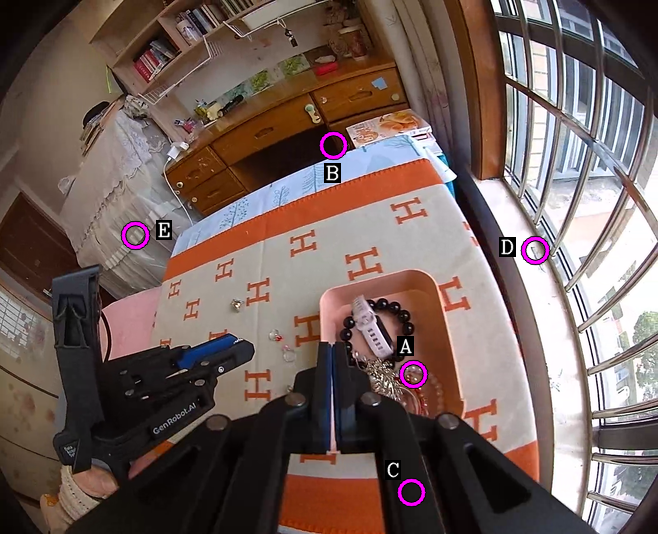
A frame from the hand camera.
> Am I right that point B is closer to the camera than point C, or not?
No.
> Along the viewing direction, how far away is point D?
0.556 m.
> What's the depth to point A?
0.239 m.
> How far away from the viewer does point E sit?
1.191 m.
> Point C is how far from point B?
1.129 m.
